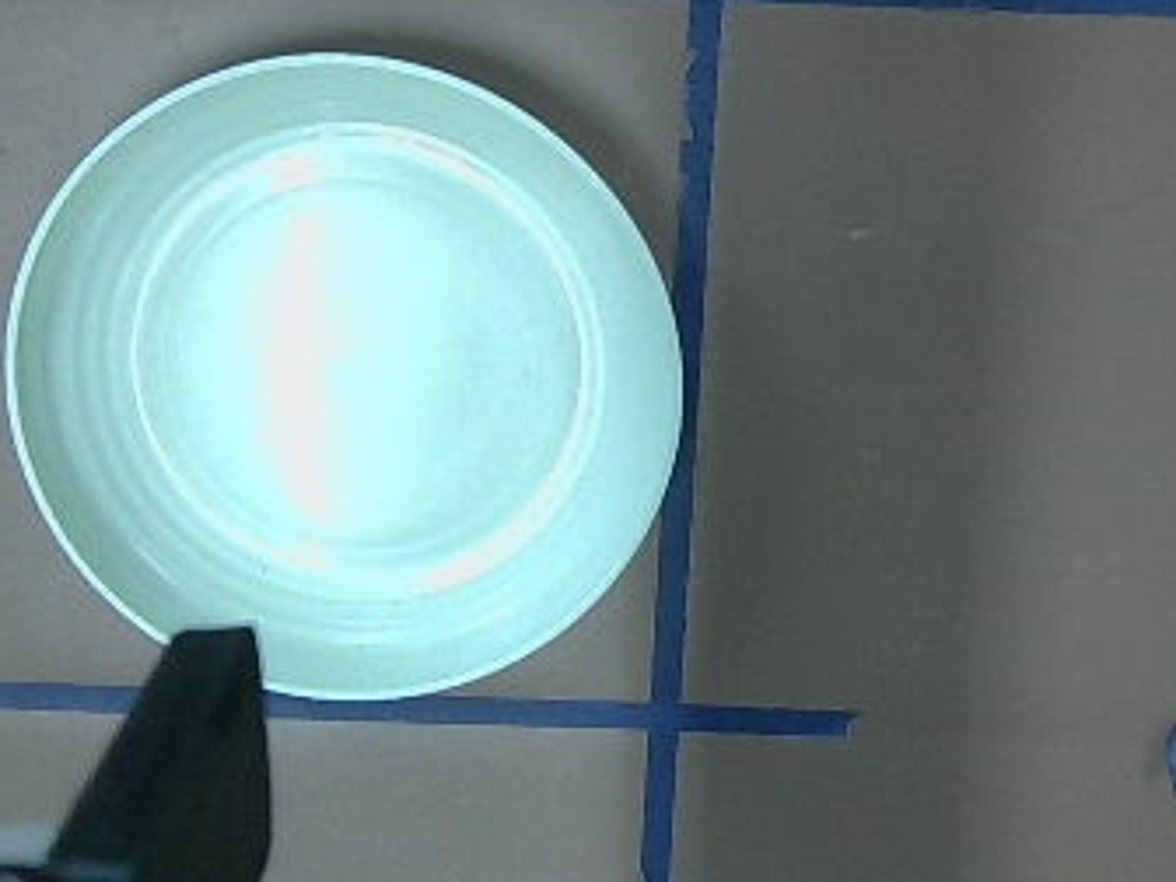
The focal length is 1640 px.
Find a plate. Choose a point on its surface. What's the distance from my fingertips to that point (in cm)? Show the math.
Where the fingertips would meet: at (751, 667), depth ≈ 15.9 cm
Plate: at (344, 365), depth ≈ 49.5 cm
Ahead = object depth − fingertip depth = 49.5 − 15.9 = 33.6 cm
Right of the fingertips ≈ -9.9 cm
Down from the fingertips ≈ -1.0 cm
Total distance = √(ahead² + right² + down²) = √(33.6² + (-9.9)² + (-1.0)²) = 35.0 cm
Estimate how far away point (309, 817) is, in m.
0.541
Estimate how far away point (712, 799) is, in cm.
54.0
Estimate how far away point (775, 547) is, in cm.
51.8
